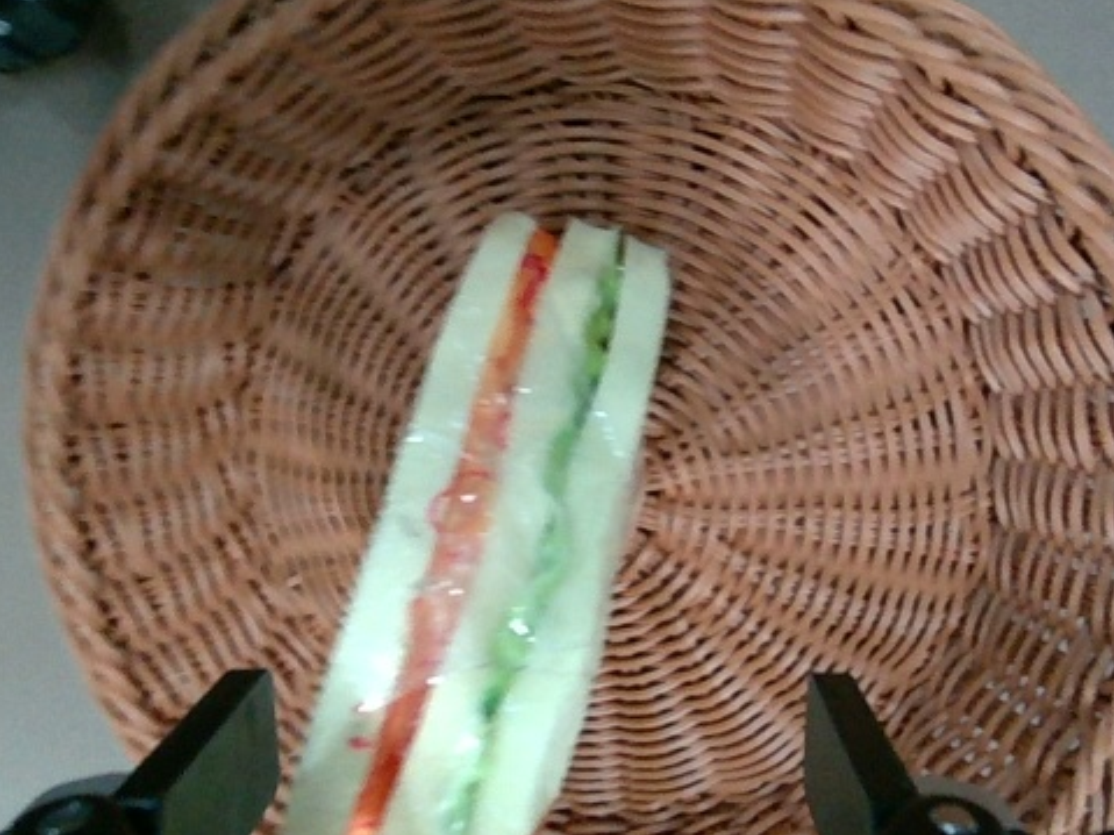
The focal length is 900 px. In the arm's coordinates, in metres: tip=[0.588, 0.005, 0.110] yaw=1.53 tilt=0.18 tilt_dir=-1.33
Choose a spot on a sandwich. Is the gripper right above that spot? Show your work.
Sandwich: at (501, 575)
Where the gripper would land: (565, 648)
Gap right in the picture ≈ -0.014 m
Gap up in the picture ≈ 0.013 m
Picture right, in the arm's axes = (cos(yaw), sin(yaw)) = (cos(1.53), sin(1.53)) = (0.041, 0.999)
Picture up, in the arm's axes = (-sin(yaw), cos(yaw)) = (-0.999, 0.041)
Move = gap right × picture right + gap up × picture up = -0.014 × (0.041, 0.999) + 0.013 × (-0.999, 0.041) = (-0.014, -0.013) m
Target = tip + move = (0.588, 0.005) + (-0.014, -0.013) = (0.574, -0.008) m
Distance to move = √((-0.014)² + (-0.013)²) = 0.019 m
Lined up (within 0.02 m)? 0.019 < 0.02, so yes
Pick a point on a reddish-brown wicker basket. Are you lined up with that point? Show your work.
Reddish-brown wicker basket: at (961, 408)
Where the gripper would land: (565, 648)
Gap right in the picture ≈ 0.087 m
Gap up in the picture ≈ 0.033 m
Picture right, in the arm's axes = (cos(yaw), sin(yaw)) = (cos(1.53), sin(1.53)) = (0.041, 0.999)
Picture up, in the arm's axes = (-sin(yaw), cos(yaw)) = (-0.999, 0.041)
Move = gap right × picture right + gap up × picture up = 0.087 × (0.041, 0.999) + 0.033 × (-0.999, 0.041) = (-0.029, 0.088) m
Target = tip + move = (0.588, 0.005) + (-0.029, 0.088) = (0.559, 0.093) m
Distance to move = √((-0.029)² + 0.088²) = 0.093 m
Lined up (within 0.02 m)? 0.093 ≥ 0.02, so no
